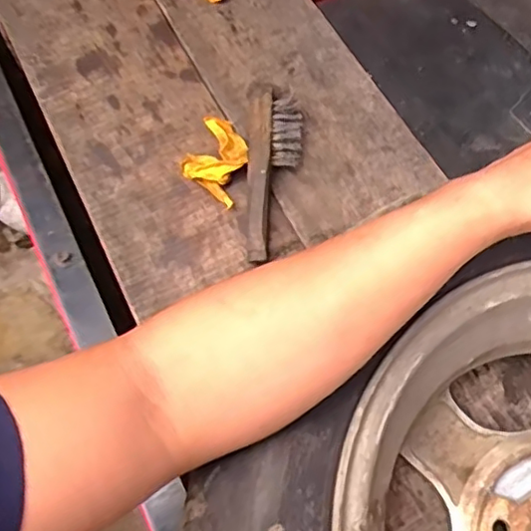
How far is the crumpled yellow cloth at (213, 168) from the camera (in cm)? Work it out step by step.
Opposite edges: (234, 127), (202, 187)
Actual span ~ 7.1 cm
Apparent span = sqrt((234 - 202)**2 + (187 - 127)**2) = 68 px
Focal length ~ 610 px
Distance = focal length * actual span / apparent span = 610 * 7.1 / 68 = 63.7 cm
